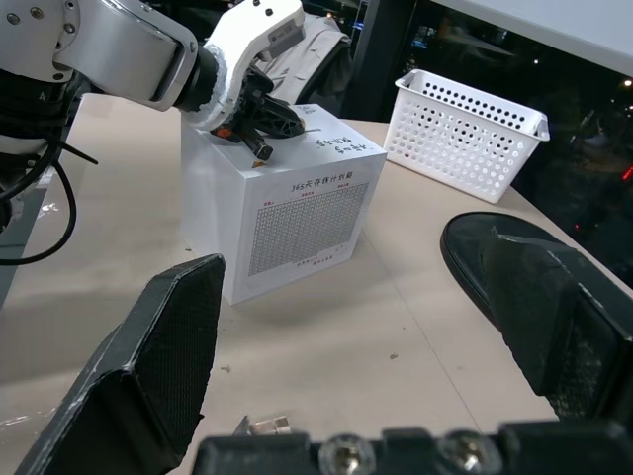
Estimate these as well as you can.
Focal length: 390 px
1. The point at column 336, row 157: how much farther than the point at column 54, row 131?
(1) 5 centimetres
(2) 3 centimetres
(3) 9 centimetres
(4) 1 centimetre
3
2. The point at column 392, row 126 — depth?
(1) 47 centimetres
(2) 67 centimetres
2
3. Measure the point at column 54, row 131 to the point at column 243, row 82, straight line.
(1) 9 centimetres
(2) 13 centimetres
(3) 4 centimetres
(4) 6 centimetres
2
4. Is it the point at column 243, row 82 or the point at column 434, row 360 that's closer to the camera?
(1) the point at column 434, row 360
(2) the point at column 243, row 82
2
5. depth from camera for the point at column 89, row 286
(1) 24 centimetres
(2) 35 centimetres
2
6. i need the depth for the point at column 247, row 424
(1) 120 centimetres
(2) 59 centimetres
(3) 29 centimetres
3
